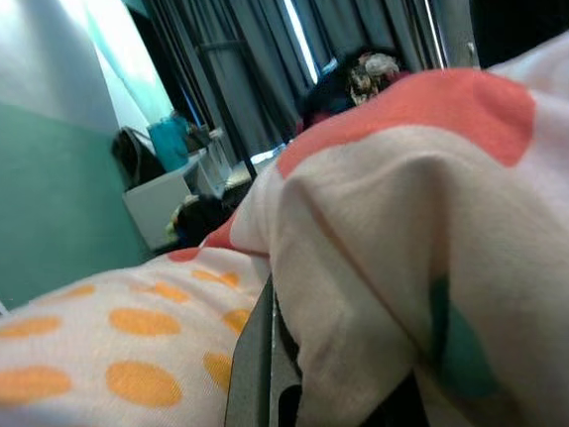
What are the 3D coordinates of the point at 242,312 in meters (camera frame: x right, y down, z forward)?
(-0.011, 0.026, 0.104)

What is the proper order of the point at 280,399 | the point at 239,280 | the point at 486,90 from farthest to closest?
the point at 239,280 → the point at 486,90 → the point at 280,399

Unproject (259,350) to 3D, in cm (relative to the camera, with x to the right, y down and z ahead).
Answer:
(-0.4, 2.3, 6.8)

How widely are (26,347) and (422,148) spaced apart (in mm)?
73

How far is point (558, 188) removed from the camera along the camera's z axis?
0.216ft

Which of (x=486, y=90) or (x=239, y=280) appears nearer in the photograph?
(x=486, y=90)

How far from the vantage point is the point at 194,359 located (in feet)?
0.247

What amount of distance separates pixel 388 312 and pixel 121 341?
46 mm

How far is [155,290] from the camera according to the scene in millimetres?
94

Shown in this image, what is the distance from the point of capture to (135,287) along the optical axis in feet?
0.307

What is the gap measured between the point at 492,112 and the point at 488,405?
5.2 cm

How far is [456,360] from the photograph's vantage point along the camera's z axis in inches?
2.53

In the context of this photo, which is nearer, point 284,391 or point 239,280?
point 284,391

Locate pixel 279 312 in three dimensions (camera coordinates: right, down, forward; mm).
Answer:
(-1, 18, 73)

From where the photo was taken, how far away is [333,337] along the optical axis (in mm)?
62

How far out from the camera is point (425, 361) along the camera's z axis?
65mm

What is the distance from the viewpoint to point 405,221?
6.1 cm

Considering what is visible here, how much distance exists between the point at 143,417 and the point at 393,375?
4.0 cm

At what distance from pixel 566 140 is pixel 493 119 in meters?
0.013

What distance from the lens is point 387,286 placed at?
6.3cm

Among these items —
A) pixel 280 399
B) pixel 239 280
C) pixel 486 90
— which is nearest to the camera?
pixel 280 399

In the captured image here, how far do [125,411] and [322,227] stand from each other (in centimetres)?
4.2
